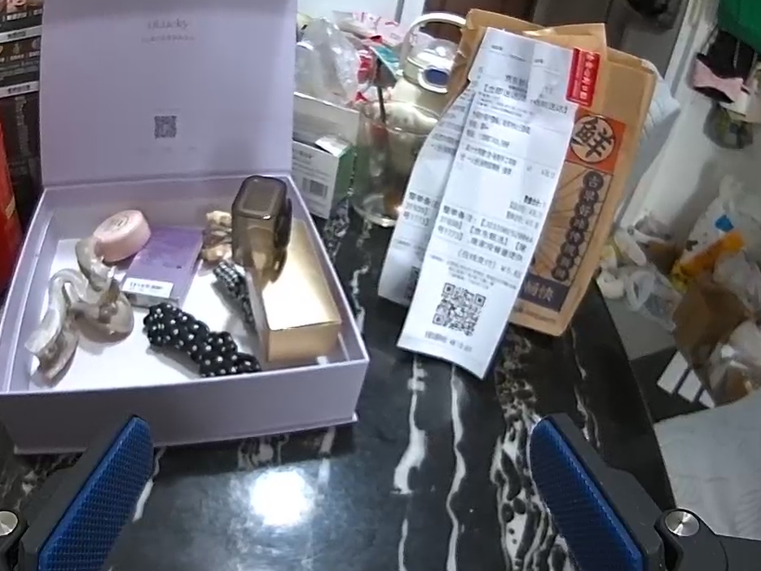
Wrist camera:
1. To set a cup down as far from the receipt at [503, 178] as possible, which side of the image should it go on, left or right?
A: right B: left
B: left
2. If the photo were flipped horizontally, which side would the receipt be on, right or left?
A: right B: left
B: left
